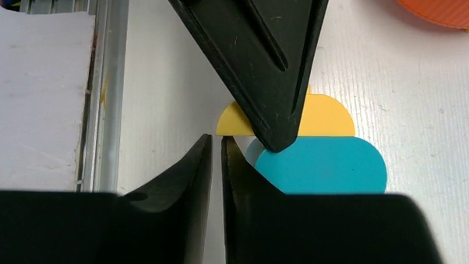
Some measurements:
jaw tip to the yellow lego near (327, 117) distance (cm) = 5.8
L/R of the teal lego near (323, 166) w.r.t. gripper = right
